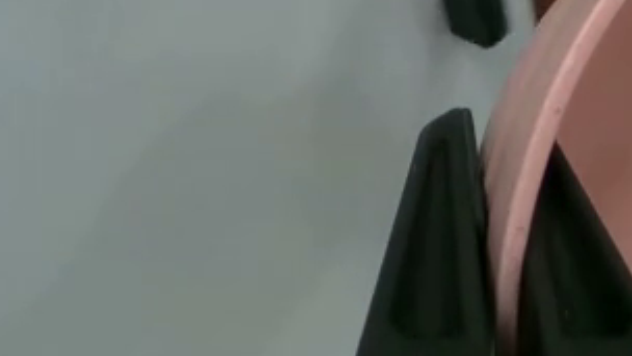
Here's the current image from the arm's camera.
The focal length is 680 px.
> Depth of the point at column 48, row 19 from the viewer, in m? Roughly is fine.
about 0.18 meters
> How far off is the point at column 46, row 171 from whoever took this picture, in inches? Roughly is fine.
about 8 inches
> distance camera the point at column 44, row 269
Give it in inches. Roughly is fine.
about 8 inches
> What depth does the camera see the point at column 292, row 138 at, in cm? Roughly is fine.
about 24 centimeters
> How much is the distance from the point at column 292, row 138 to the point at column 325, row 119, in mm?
about 14 millimeters
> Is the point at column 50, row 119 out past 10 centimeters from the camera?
yes
